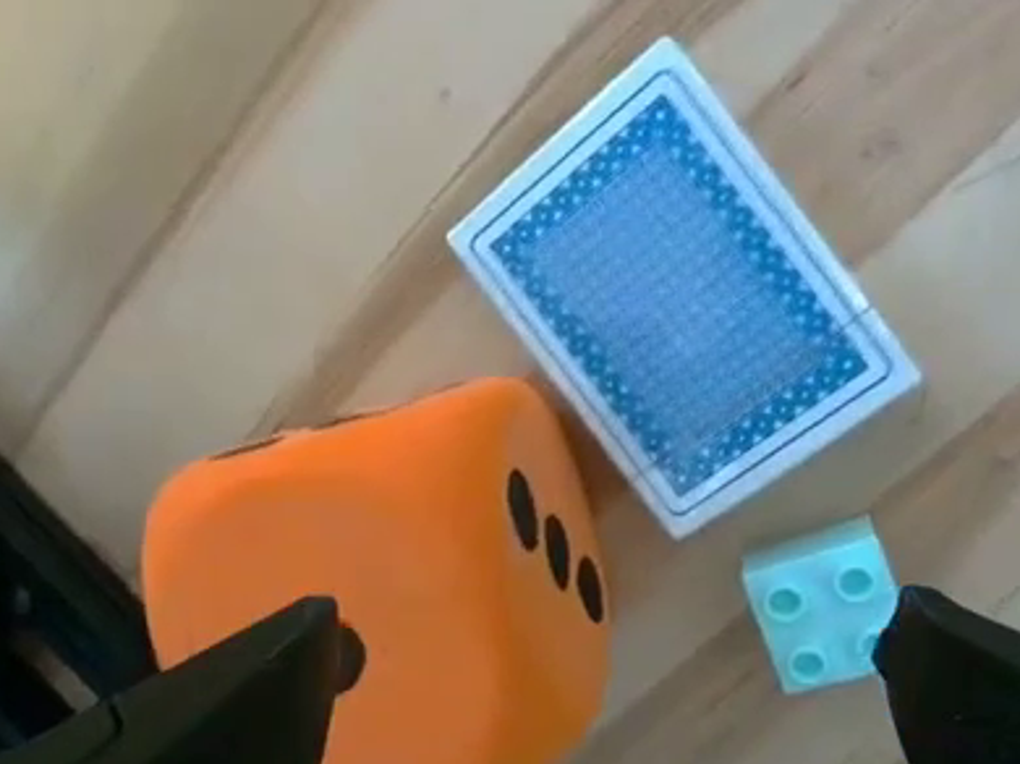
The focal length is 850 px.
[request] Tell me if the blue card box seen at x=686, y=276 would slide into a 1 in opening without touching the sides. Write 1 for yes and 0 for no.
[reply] 0
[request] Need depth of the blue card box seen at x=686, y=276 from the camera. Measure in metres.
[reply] 0.188 m
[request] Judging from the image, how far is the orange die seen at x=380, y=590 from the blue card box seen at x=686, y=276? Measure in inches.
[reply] 3.8 in
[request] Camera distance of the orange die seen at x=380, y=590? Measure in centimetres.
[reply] 15.6 cm
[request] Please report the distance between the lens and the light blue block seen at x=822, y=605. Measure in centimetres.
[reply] 19.5 cm
